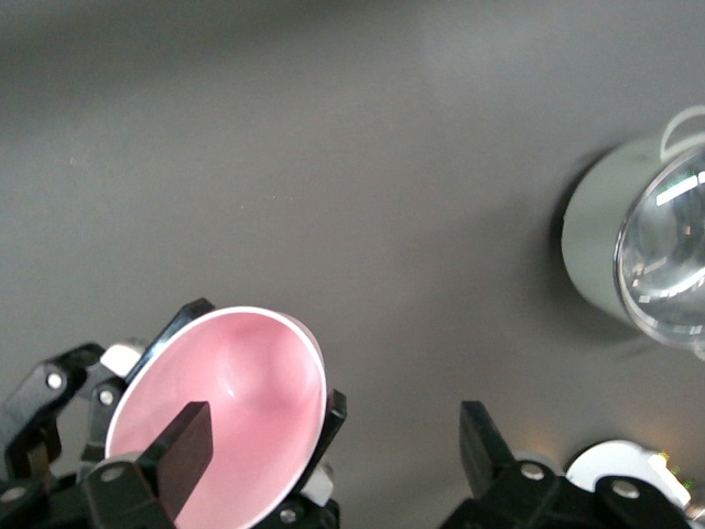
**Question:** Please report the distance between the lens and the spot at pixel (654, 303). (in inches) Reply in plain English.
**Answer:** That's 21 inches.

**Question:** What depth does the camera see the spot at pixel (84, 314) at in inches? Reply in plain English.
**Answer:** Somewhere near 22 inches.

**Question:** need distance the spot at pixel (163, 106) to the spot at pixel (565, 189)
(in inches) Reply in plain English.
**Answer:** Looks like 21 inches.

